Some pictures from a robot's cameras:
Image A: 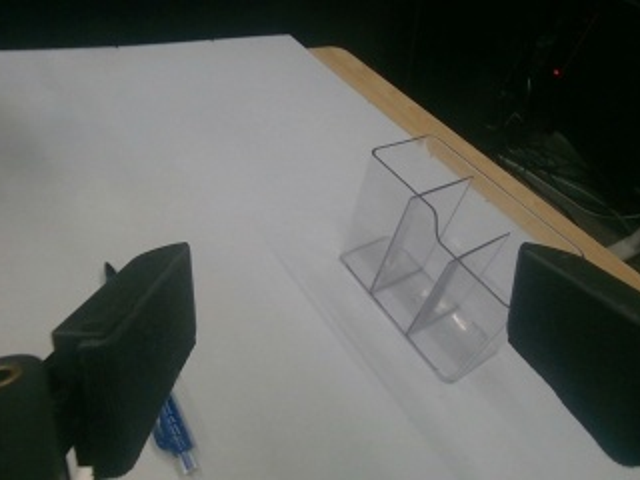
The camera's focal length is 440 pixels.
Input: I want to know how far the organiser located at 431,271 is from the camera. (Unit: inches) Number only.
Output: 10.5
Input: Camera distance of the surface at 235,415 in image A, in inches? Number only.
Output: 9.7
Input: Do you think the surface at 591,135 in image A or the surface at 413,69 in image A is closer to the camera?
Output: surface at 413,69 in image A
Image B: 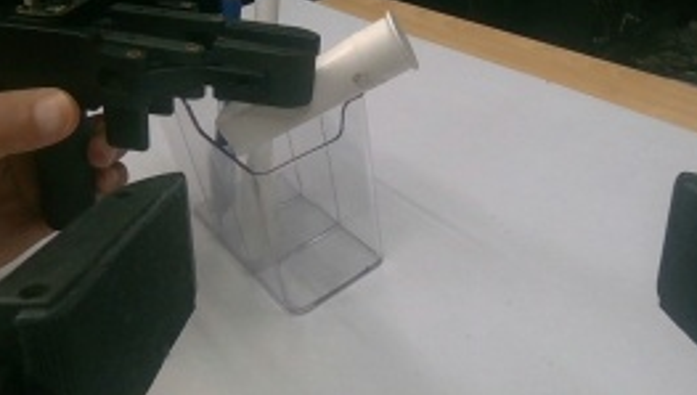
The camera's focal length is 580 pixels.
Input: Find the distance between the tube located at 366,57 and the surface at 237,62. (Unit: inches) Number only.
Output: 2.0
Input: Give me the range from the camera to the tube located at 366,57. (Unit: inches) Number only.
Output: 8.8
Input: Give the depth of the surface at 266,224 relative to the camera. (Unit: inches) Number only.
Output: 10.0
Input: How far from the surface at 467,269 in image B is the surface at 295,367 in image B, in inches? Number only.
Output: 4.0
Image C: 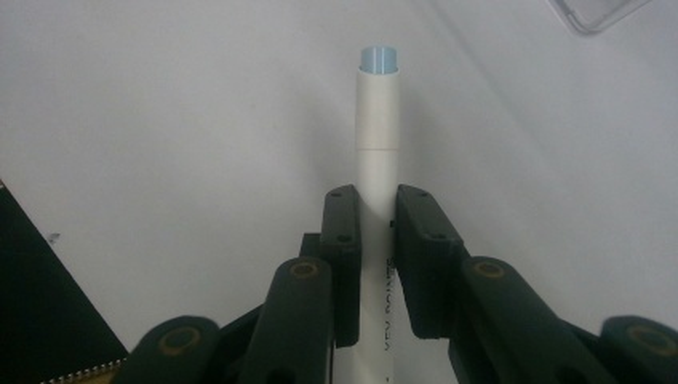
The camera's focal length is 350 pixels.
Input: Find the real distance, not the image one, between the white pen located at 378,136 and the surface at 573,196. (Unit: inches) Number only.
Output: 4.0
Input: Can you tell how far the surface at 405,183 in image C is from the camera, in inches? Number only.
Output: 5.5
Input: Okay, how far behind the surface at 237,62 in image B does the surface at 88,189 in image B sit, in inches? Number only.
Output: 2.0
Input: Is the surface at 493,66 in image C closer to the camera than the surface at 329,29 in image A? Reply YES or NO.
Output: YES
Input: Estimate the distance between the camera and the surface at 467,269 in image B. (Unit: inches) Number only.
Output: 11.9
